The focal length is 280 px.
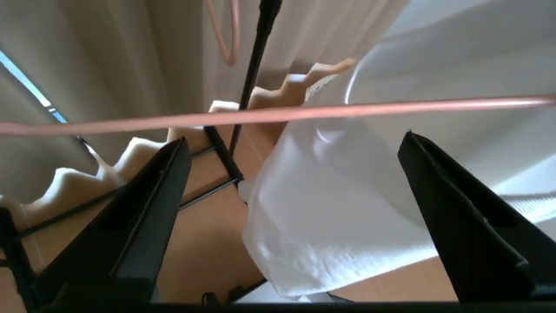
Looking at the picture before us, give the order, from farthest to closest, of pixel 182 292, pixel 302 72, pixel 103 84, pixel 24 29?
pixel 302 72, pixel 182 292, pixel 103 84, pixel 24 29

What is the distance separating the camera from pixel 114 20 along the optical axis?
593 millimetres

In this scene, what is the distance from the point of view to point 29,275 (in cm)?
87.4

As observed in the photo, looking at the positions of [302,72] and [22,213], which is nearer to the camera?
[22,213]

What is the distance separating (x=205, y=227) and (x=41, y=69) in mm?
702

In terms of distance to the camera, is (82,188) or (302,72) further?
(302,72)

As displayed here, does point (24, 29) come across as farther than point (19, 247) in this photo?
No

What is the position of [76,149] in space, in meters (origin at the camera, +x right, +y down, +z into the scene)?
(-0.622, -0.025, 0.875)

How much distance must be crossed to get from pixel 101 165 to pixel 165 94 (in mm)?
384

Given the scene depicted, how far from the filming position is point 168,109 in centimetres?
104.1

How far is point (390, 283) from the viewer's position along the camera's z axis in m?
1.169

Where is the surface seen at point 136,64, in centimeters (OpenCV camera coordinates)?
(-36.4, -24.3, 74.0)

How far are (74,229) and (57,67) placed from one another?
0.597 metres

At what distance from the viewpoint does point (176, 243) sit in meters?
1.029

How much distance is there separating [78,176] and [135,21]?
672 mm

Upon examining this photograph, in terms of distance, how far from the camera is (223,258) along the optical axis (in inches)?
41.20

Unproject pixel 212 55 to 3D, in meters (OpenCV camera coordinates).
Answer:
(-0.195, -0.316, 0.873)

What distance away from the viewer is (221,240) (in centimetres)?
107.0

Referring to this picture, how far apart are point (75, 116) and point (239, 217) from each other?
64.2 centimetres

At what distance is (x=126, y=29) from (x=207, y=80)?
1.150 ft

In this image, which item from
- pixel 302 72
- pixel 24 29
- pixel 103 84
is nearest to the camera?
pixel 24 29

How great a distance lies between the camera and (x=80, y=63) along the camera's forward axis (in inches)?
25.75

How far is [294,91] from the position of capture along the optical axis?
1395 millimetres
